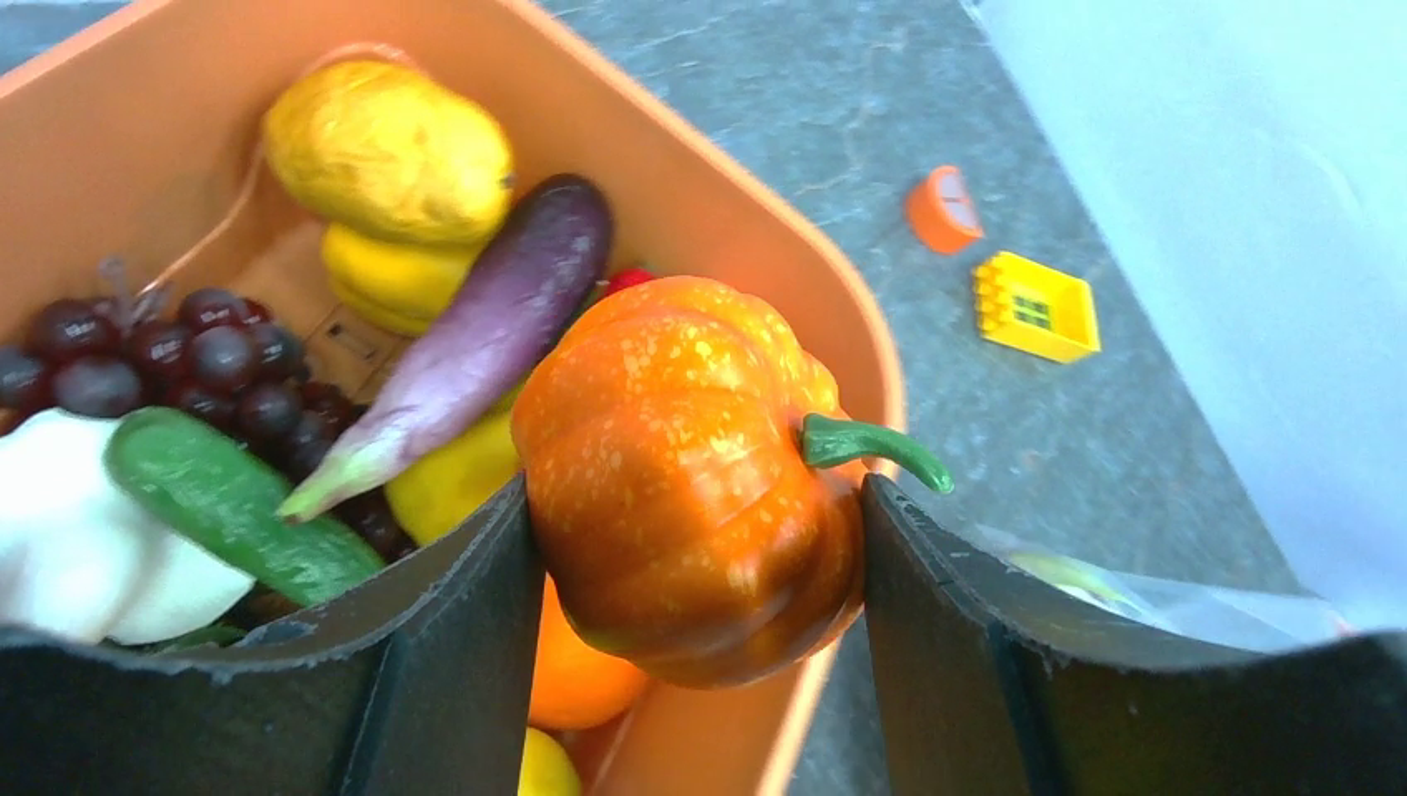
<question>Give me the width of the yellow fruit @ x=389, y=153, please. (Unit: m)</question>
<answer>0.058 metres</answer>
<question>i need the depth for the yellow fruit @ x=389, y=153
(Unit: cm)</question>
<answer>24.3 centimetres</answer>
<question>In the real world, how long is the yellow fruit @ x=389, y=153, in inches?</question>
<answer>3.4 inches</answer>
